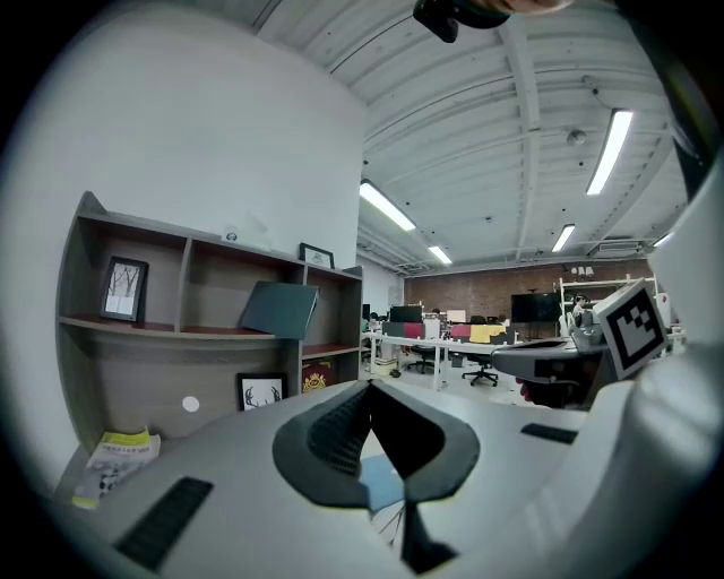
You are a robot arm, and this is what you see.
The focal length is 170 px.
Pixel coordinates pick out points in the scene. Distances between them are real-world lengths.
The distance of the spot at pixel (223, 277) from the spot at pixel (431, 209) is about 3.01 m.
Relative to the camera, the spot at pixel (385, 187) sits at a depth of 2.20 m.
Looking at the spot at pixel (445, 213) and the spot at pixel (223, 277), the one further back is the spot at pixel (445, 213).
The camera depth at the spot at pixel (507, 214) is 2.32 m.
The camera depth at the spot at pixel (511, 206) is 2.10 m.
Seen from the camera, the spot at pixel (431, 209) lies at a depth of 2.62 m.
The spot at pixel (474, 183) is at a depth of 1.87 m.
